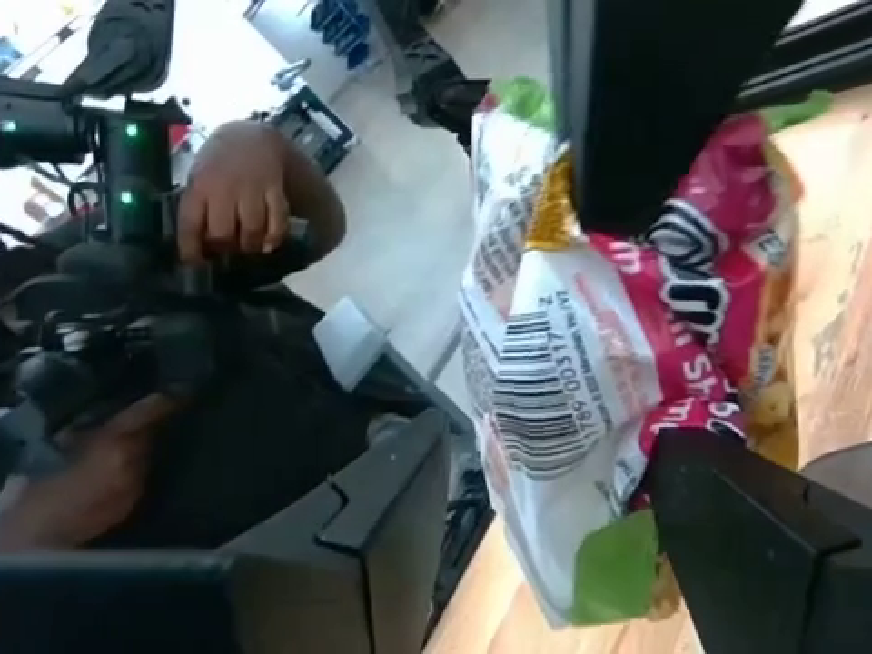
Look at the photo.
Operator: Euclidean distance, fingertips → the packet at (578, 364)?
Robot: 0.02 metres
